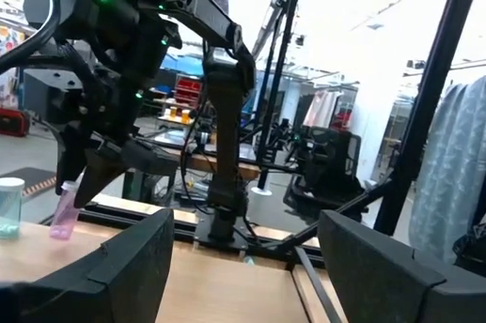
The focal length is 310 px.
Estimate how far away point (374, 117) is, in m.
4.426
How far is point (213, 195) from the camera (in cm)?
69.1
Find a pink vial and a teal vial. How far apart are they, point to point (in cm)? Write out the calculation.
Pink vial: pixel (64, 218), depth ≈ 35.0 cm
Teal vial: pixel (7, 207), depth ≈ 32.2 cm
Difference in the image plane ≈ 5.0 cm
Depth difference = 35.0 − 32.2 = 2.8 cm
Distance = √(difference in the image plane² + depth difference²) = √(5.0² + 2.8²) = 5.7 cm
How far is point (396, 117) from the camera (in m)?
4.274
